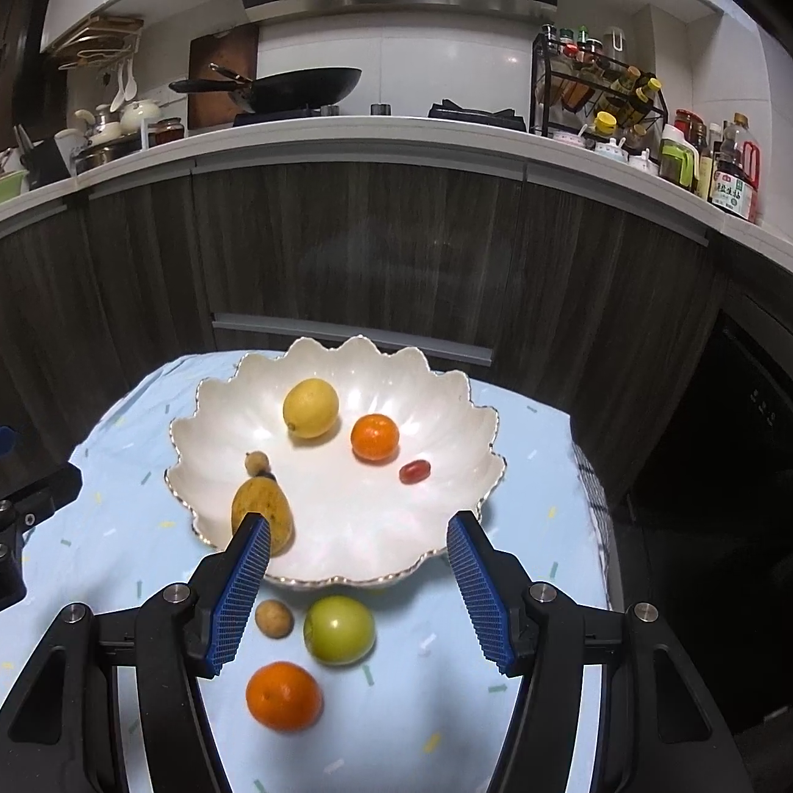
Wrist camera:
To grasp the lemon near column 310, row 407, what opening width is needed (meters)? 0.05m
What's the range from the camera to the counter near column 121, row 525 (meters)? 0.29m
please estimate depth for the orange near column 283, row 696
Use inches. 7in
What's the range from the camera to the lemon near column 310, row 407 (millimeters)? 349mm
